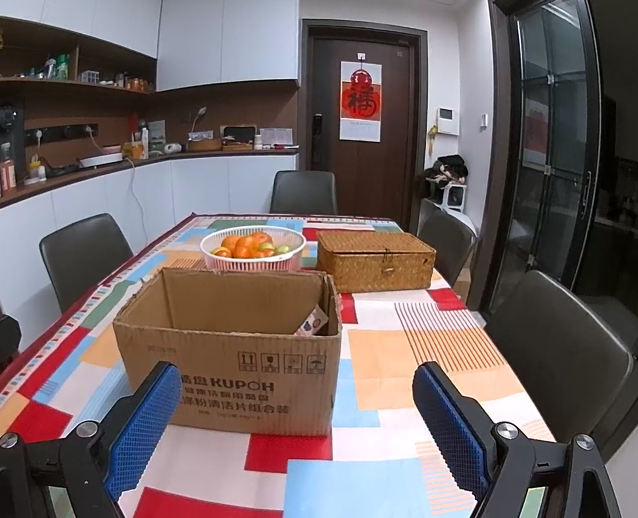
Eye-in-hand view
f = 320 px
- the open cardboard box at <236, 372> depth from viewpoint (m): 0.28
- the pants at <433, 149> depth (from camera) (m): Not in frame.
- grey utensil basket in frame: No.
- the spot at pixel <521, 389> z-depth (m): 0.38
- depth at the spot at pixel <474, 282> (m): 2.00
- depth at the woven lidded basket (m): 0.66
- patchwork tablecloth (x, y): <374, 433>
